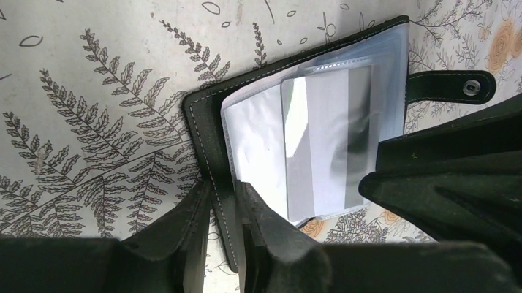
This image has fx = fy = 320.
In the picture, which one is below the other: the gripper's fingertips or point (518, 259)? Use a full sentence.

Point (518, 259) appears below the gripper's fingertips in the picture.

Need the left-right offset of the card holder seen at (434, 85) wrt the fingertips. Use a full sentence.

Measured left/right from the fingertips, the card holder seen at (434, 85) sits 13.5cm to the right.

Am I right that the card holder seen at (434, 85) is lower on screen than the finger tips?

No.

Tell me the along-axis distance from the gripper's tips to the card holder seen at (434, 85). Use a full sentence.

The fingertips would come level with the card holder seen at (434, 85) after a forward move of 7.9cm.

